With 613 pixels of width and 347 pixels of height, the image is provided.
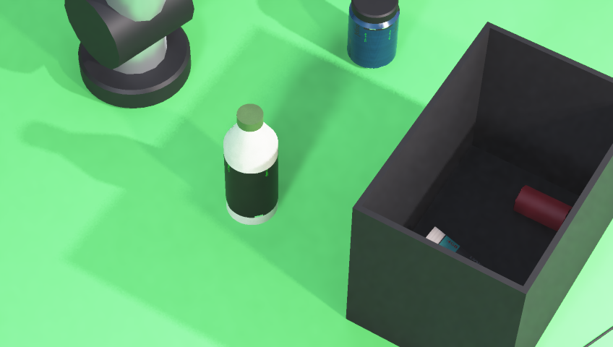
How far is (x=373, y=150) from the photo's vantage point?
79.85 inches

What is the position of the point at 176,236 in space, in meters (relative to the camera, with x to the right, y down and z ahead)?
(-0.152, 0.074, 1.949)

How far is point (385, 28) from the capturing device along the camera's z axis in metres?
2.040

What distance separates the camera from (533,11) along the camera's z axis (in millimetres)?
2166

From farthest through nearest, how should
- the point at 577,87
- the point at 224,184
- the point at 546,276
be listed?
the point at 224,184 → the point at 577,87 → the point at 546,276

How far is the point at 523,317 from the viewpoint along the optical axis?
1700mm

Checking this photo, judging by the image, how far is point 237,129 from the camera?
185.5cm

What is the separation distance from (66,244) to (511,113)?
54.3 centimetres

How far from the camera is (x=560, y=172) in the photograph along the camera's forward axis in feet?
6.478

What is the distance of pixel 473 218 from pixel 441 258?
288 millimetres

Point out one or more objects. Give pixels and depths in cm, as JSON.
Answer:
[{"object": "bottle", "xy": [251, 168], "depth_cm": 186.9}]

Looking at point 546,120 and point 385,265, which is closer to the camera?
point 385,265

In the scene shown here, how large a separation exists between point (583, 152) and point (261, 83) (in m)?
0.422

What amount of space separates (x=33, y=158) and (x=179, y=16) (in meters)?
0.248

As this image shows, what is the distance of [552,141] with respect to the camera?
1.940 metres

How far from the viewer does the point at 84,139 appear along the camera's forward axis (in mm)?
2032

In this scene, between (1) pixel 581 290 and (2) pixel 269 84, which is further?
(2) pixel 269 84

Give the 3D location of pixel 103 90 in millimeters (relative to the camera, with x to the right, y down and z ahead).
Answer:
(-249, -103, 2042)
